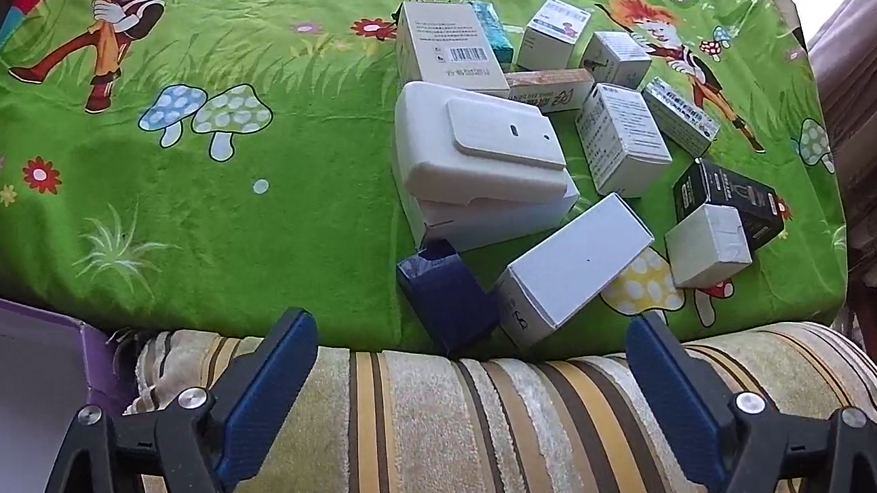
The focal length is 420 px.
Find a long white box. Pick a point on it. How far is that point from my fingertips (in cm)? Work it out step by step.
Where the fingertips would meet: at (469, 304), depth ~ 13.1 cm
Long white box: at (573, 270), depth ~ 18.7 cm
Forward = object depth - fingertip depth = 18.7 - 13.1 = 5.6 cm
Right of the fingertips ~ 4.8 cm
Down from the fingertips ~ 0.0 cm
Distance = sqrt(forward**2 + right**2 + down**2) = sqrt(5.6**2 + 4.8**2 + 0.0**2) = 7.4 cm
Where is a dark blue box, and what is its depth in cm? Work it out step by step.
Pixel: (447, 304)
Opposite edges: (419, 250), (477, 340)
Span in pixels = sqrt((477 - 419)**2 + (340 - 250)**2) = 107 px
Actual span ~ 5.0 cm
Depth = focal length * actual span / span in pixels = 420 * 5.0 / 107 = 19.6 cm
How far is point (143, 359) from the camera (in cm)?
15.4
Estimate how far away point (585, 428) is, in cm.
13.7
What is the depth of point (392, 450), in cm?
11.7
